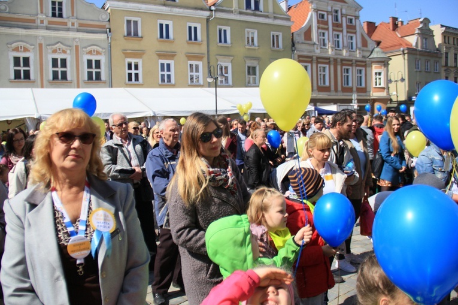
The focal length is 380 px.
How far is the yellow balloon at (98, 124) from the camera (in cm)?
526.4
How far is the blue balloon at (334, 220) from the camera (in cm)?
272.5
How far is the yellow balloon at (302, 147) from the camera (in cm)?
671.7
